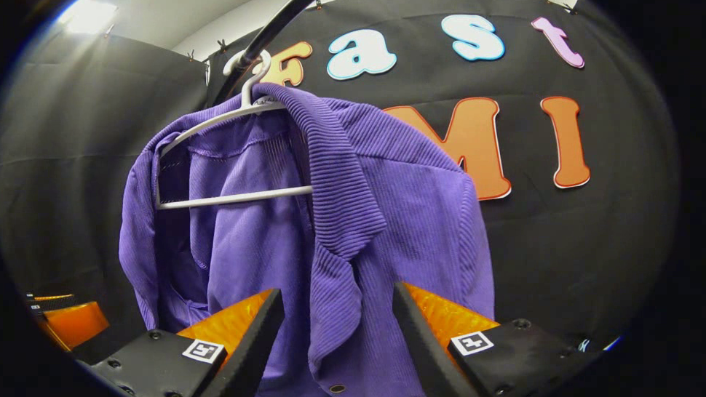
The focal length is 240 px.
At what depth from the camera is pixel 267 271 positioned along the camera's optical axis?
22.7cm

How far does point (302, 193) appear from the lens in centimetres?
22.3

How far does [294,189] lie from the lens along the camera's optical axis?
221 mm

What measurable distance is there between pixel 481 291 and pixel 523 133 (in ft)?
2.105

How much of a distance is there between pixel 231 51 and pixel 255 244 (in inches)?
48.76

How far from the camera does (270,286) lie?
0.224 meters

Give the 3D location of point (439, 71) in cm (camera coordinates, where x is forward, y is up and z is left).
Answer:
(61.9, 46.1, -29.5)

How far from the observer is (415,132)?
215 millimetres

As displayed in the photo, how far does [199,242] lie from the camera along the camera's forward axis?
233 millimetres

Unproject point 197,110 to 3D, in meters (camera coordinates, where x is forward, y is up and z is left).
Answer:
(0.850, 0.469, 0.725)

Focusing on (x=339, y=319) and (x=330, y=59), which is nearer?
(x=339, y=319)

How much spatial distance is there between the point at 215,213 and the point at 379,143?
0.200m

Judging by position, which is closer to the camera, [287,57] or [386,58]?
[386,58]

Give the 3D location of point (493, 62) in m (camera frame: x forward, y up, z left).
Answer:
(0.553, 0.512, -0.497)

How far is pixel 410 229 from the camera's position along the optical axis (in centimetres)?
20.7

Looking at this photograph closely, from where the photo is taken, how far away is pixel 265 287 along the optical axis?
22.2 centimetres

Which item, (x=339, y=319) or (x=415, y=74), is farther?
(x=415, y=74)

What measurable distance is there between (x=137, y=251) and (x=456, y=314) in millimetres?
293

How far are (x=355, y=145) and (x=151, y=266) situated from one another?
27.4 centimetres

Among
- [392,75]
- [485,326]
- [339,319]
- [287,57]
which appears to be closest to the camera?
[485,326]

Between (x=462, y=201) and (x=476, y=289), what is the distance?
0.304 feet

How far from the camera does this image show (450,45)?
0.597 meters

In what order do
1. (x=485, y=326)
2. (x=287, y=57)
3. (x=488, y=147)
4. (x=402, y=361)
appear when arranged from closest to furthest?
(x=485, y=326)
(x=402, y=361)
(x=488, y=147)
(x=287, y=57)
